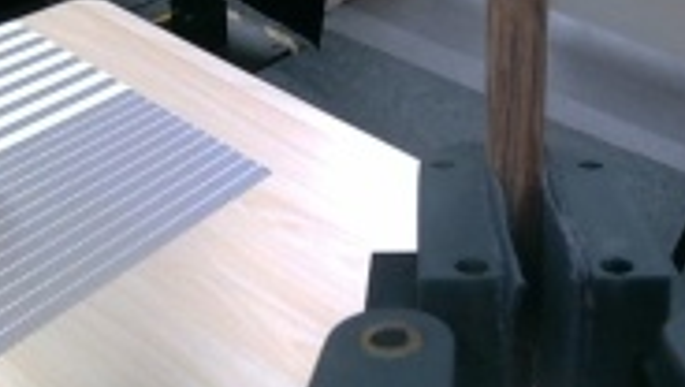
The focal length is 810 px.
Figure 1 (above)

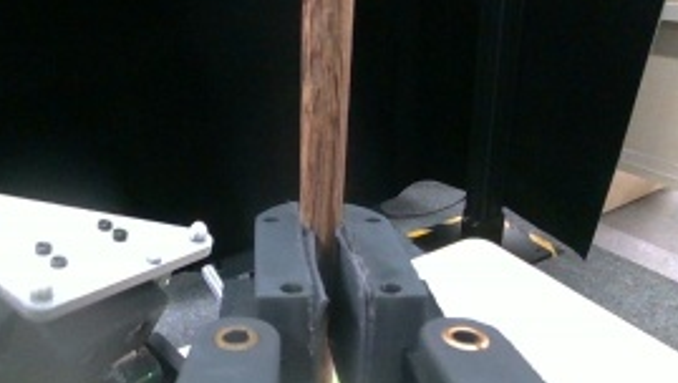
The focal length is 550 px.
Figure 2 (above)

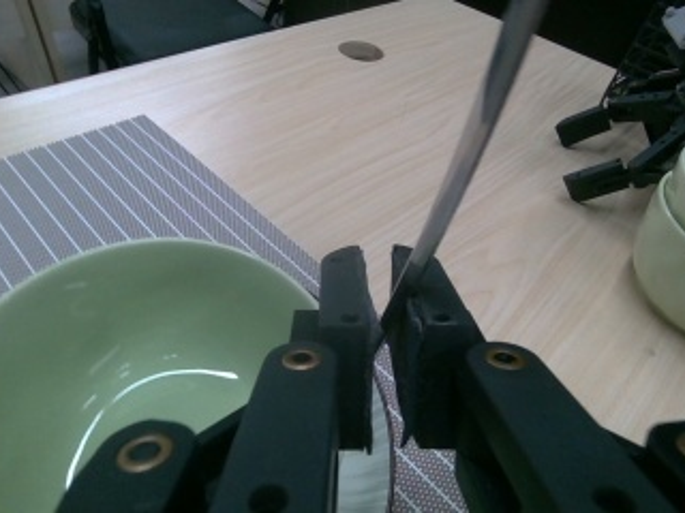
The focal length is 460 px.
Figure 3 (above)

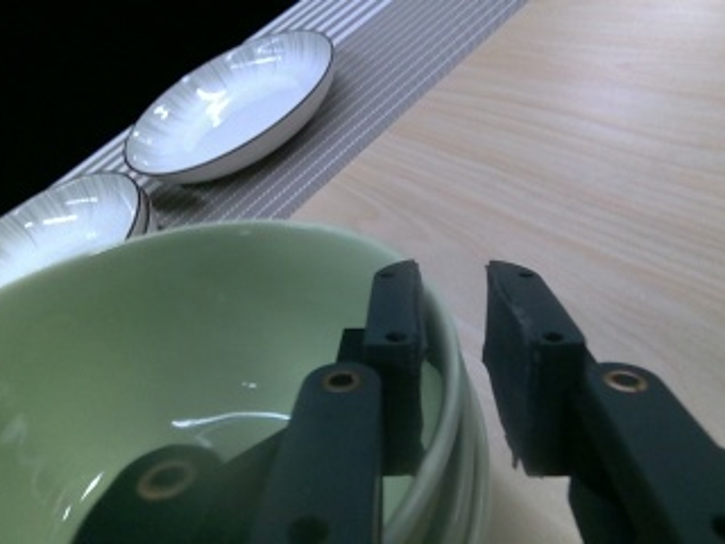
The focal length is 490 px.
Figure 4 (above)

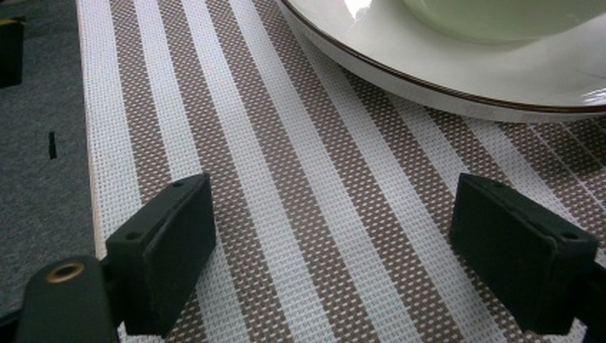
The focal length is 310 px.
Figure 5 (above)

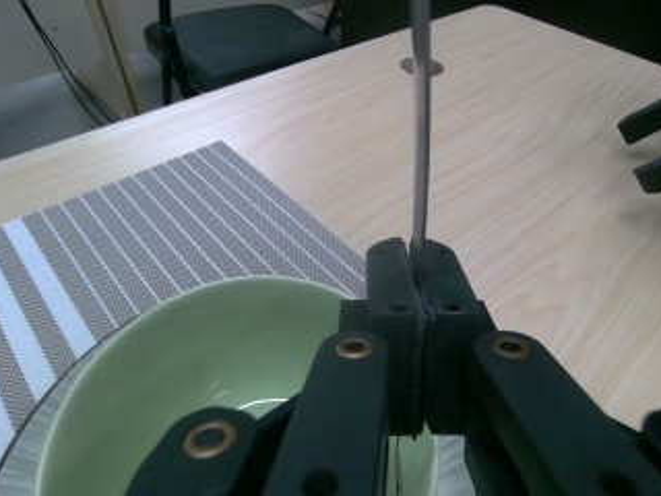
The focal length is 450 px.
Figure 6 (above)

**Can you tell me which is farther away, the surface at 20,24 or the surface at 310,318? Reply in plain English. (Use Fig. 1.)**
My answer is the surface at 20,24.

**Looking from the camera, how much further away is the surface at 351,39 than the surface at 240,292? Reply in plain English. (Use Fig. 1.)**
1.532 metres, approximately.

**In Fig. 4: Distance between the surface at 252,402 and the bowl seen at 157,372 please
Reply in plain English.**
That's roughly 0.036 metres.

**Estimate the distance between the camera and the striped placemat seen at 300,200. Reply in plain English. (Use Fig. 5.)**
About 0.107 metres from the camera.

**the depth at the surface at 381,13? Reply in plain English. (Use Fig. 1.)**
That's 2.116 metres.

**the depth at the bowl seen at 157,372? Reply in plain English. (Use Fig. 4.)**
Somewhere near 0.189 metres.

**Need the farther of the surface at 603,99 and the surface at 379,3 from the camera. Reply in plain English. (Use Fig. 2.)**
The surface at 379,3 sits farther back.

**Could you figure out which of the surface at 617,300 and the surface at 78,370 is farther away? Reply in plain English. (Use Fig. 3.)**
I'd go with the surface at 617,300.

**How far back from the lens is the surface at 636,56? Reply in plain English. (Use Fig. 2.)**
Close to 1.255 metres.

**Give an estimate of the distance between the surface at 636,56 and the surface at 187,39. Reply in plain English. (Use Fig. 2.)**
About 0.967 metres apart.

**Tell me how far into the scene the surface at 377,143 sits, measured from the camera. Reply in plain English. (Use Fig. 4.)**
The camera is 0.327 metres from the surface at 377,143.

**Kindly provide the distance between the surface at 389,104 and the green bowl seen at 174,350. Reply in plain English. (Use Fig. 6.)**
Roughly 0.331 metres.

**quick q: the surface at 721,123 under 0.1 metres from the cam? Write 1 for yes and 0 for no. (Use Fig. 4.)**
0

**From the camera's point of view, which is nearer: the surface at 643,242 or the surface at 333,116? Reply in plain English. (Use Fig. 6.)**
Closer: the surface at 643,242

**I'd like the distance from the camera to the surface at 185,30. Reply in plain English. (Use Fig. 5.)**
I'd estimate 0.147 metres.

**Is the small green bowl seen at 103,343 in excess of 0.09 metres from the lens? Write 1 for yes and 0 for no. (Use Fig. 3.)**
1

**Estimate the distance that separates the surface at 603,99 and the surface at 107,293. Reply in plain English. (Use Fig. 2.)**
I'd say 1.387 metres.

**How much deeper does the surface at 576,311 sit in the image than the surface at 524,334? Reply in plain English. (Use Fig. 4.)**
About 0.119 metres.

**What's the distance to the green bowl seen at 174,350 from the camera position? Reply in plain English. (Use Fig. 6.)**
About 0.181 metres.

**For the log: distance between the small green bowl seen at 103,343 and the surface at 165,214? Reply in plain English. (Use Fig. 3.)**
I get 0.126 metres.

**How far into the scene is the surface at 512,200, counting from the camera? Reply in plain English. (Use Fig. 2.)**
I'd estimate 1.669 metres.

